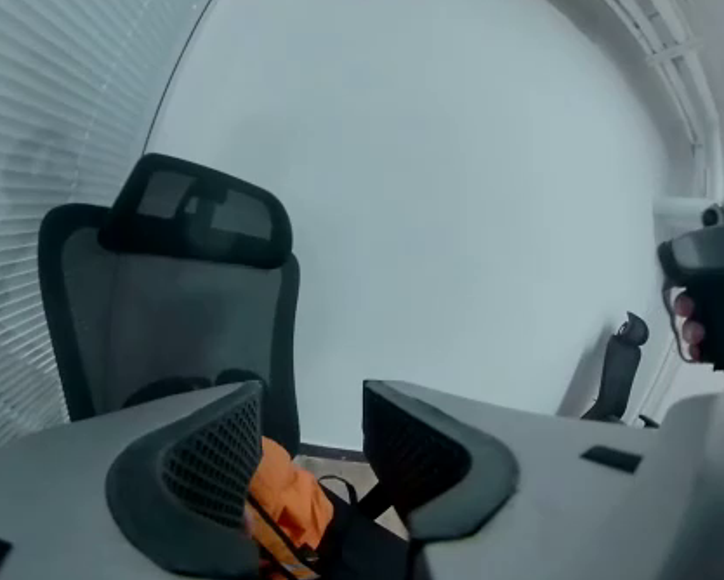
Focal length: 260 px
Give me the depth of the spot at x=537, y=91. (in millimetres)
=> Roughly 840 mm.
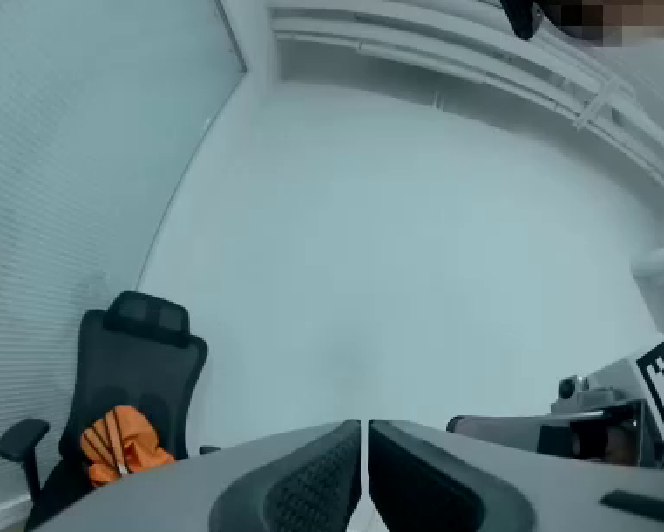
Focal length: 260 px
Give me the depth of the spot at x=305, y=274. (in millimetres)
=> Roughly 1323 mm.
